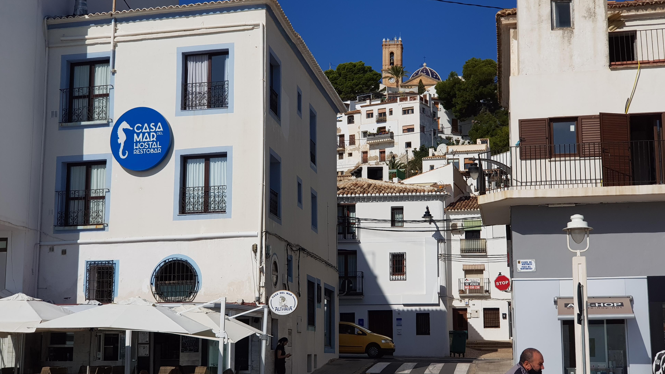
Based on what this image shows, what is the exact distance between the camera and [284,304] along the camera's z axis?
18.1 meters

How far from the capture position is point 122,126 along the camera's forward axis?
22230mm

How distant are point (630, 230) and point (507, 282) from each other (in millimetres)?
12928

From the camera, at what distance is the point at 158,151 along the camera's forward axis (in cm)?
2185

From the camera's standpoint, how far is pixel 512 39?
69.8ft

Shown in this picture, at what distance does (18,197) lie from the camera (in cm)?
2164

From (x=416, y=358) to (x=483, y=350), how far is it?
9.23 meters

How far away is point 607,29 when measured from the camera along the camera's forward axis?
1877cm

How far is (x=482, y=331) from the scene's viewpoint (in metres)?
46.8

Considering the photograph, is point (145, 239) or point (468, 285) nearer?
point (145, 239)

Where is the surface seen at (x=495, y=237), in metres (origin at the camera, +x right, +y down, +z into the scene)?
(9.89, 3.05, 46.53)

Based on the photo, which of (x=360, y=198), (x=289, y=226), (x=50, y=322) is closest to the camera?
(x=50, y=322)

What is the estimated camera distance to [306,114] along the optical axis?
27.2m

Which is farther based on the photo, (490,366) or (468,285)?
(468,285)

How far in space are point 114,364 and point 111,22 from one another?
9.92 meters

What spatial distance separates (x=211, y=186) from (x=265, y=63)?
377cm

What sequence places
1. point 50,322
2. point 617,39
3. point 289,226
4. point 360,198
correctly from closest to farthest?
point 50,322 < point 617,39 < point 289,226 < point 360,198

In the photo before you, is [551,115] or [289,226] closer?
[551,115]

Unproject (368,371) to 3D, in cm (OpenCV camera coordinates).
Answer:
(117, 604, 2516)

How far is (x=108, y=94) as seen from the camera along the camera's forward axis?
22.8 meters

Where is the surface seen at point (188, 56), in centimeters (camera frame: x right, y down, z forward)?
(-422, -380, 2250)

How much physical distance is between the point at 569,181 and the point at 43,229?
1462 cm

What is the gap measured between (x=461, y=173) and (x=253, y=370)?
3875 centimetres
